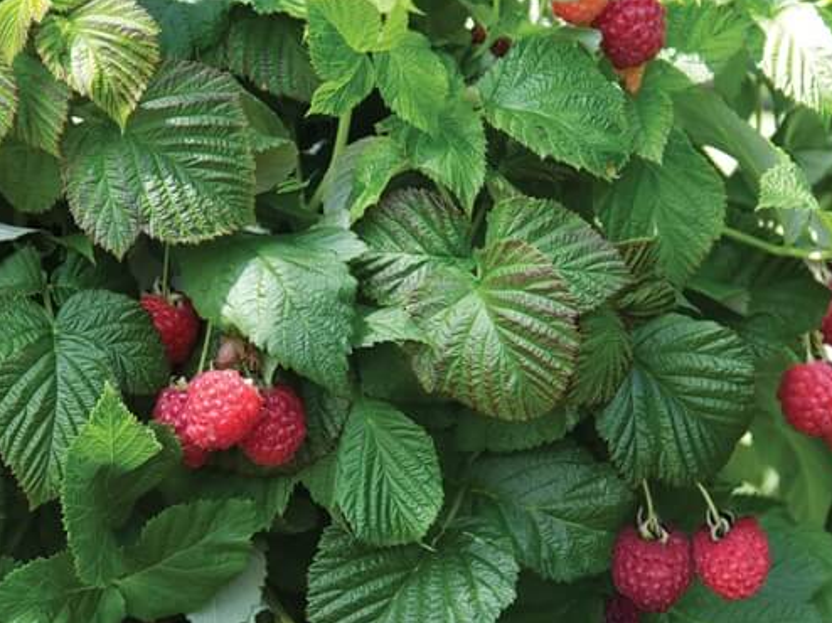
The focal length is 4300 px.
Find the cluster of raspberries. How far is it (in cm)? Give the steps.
Location: (676, 575)
Endpoints: (602, 620), (765, 532)
Span in the image = sqrt((765 - 602)^2 + (620 - 532)^2) = 185 px
Real span: about 5.5 cm
Depth = focal length * real span / span in the image = 4300 * 5.5 / 185 = 127.8 cm
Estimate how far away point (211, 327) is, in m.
1.25
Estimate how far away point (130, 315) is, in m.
1.25
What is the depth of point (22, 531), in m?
1.30
